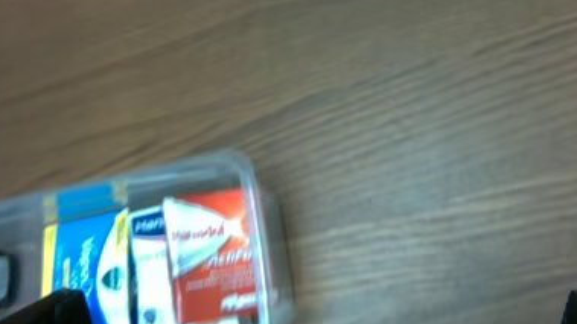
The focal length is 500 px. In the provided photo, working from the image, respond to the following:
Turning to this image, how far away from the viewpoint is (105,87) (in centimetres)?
49.9

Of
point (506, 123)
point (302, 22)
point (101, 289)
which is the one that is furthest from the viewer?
point (302, 22)

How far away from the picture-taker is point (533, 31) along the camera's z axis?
0.390 metres

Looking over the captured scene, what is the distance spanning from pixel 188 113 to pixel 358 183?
0.572 feet

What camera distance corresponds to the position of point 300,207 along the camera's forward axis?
416mm

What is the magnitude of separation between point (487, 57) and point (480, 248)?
0.157 meters

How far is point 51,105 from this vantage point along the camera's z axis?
51.4cm

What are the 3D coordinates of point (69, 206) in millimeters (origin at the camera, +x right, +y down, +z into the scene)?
(-175, 35, 408)

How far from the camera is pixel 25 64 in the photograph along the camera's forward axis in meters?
0.535

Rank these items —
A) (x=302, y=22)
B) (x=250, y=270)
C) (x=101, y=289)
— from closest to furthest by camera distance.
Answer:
(x=250, y=270) → (x=101, y=289) → (x=302, y=22)

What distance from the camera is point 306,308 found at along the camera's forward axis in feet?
1.304

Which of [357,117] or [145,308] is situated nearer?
[145,308]

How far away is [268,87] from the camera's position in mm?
448

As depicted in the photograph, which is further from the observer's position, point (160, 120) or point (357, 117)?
point (160, 120)

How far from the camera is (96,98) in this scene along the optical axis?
49.9 centimetres

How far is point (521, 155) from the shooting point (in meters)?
0.373

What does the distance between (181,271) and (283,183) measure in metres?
0.120

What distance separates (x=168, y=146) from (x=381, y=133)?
0.197 metres

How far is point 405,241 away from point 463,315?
0.068 metres

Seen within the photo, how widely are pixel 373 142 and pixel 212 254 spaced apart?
0.521ft

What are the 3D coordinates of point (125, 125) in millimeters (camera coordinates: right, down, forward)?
(-156, -36, 483)

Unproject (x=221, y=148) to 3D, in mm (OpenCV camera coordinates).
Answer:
(-59, -13, 449)
